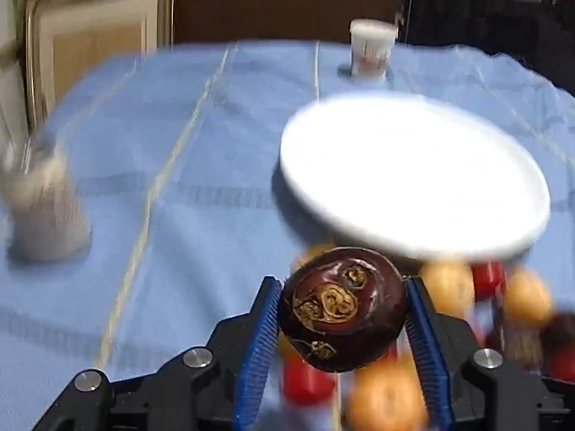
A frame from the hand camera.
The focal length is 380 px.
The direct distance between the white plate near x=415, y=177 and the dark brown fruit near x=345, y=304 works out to 11 inches.
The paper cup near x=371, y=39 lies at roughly 20 inches from the camera.
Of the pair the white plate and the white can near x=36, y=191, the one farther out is the white plate.
